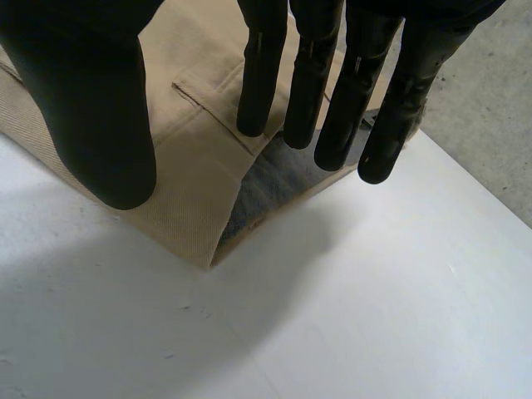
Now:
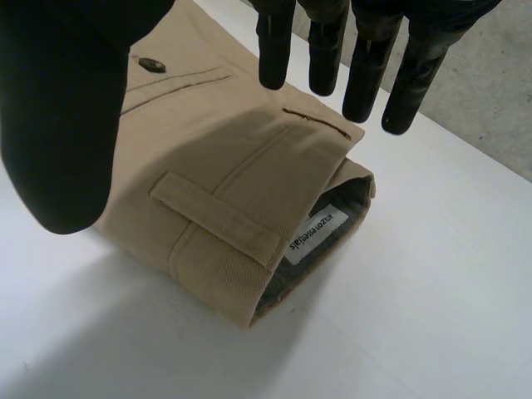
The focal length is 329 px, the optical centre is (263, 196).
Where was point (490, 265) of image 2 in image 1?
[496, 325]
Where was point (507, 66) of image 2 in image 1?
out of view
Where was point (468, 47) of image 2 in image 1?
[507, 86]
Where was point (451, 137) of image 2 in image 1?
[471, 180]
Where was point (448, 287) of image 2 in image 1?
[435, 337]
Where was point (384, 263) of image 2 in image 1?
[353, 284]
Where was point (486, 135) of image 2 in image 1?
[511, 186]
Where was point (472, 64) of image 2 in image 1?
[509, 105]
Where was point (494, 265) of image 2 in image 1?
[501, 326]
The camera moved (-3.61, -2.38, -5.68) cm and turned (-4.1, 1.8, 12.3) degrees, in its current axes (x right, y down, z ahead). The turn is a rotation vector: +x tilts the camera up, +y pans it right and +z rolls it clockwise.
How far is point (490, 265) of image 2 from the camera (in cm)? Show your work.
In image 1: (496, 325)
Lens distortion: small
Corrected for the turn = (496, 325) rotated by (4.1, -1.8, -12.3) degrees = (495, 247)
Shift in y = 247 − 265 = -18 px
Pixels from centre = 247 − 196 = 51 px
Depth = (focal length × move down − pixels from centre × move ahead) / shift = (329 × (-2.38) − 51 × (-5.68)) / (-18) = (-783.02 − (-289.68)) / (-18) = -493.34 / (-18) = 27.4 cm
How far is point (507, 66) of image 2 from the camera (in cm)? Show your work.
In image 1: out of view, so can't triangulate
Depth by eye ≈ 51.2 cm
